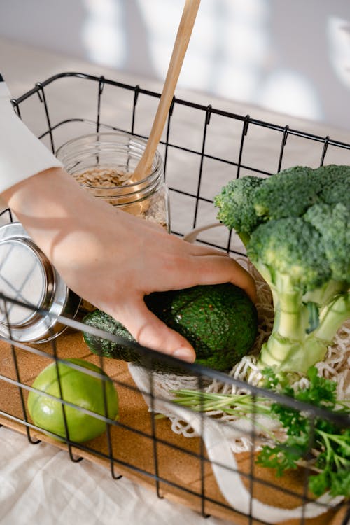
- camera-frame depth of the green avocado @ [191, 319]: 72 centimeters
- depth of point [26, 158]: 71 centimeters
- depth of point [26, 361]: 78 centimeters
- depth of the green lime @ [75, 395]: 70 centimeters
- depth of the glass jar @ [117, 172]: 85 centimeters
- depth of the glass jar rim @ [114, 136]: 89 centimeters
